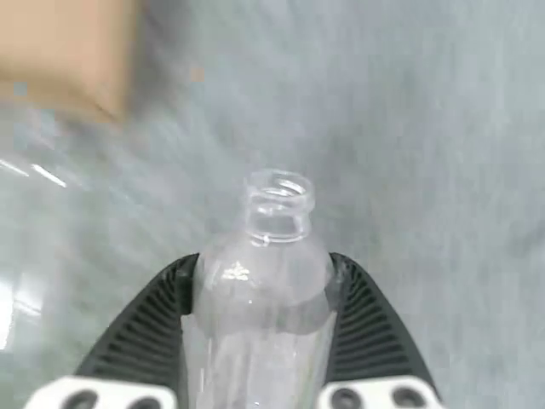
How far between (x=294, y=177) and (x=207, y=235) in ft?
0.21

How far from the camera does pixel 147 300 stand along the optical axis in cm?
10.4

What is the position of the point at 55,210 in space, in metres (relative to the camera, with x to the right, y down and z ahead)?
(-0.124, 0.003, 0.213)

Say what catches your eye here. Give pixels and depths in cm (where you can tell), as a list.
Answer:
- cardboard box [68, 51]: 20.5 cm
- open bottle [276, 210]

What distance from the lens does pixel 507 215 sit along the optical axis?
290 millimetres

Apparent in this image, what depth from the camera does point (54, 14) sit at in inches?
7.95

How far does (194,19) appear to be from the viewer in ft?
0.74

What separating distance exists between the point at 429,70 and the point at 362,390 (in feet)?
0.81

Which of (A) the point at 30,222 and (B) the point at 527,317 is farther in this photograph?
(B) the point at 527,317

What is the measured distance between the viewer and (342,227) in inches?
10.04

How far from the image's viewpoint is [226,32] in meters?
0.23

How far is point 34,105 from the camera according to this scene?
205mm

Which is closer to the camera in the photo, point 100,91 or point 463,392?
point 100,91

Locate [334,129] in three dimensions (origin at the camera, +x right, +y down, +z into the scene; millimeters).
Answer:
(35, -49, 251)

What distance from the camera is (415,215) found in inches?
10.54

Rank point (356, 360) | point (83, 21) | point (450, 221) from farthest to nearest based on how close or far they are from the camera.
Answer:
point (450, 221) > point (83, 21) > point (356, 360)

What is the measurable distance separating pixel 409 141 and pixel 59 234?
227 mm

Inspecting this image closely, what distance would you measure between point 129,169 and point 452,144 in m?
0.22
